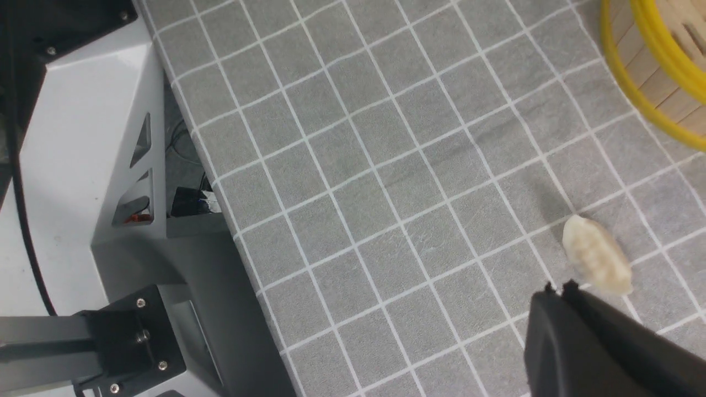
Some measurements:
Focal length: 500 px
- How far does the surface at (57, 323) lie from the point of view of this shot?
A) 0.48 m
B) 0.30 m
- B
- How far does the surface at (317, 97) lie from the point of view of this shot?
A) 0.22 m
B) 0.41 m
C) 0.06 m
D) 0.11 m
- B
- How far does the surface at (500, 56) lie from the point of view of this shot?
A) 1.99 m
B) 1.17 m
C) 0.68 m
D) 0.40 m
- D
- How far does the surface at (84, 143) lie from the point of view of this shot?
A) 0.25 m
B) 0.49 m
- B
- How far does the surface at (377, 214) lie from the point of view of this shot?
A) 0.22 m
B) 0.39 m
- B
